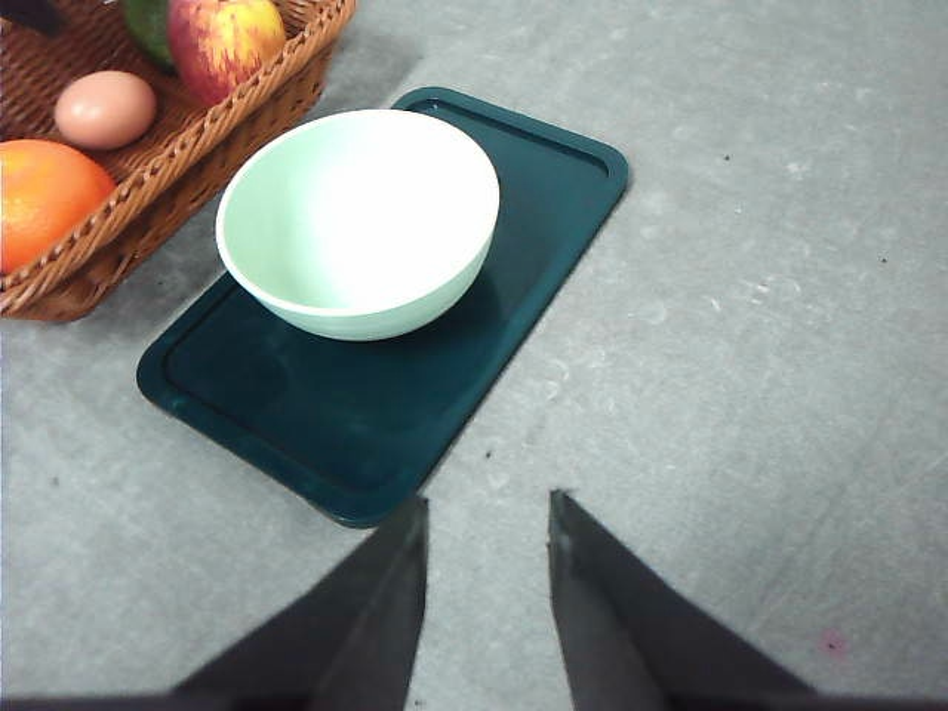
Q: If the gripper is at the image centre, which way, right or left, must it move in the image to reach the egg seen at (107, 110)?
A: left
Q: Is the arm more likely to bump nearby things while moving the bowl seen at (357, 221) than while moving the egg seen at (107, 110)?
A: yes
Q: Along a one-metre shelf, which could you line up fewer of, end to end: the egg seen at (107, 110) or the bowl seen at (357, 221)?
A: the bowl
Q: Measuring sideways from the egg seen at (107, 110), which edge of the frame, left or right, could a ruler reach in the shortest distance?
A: left
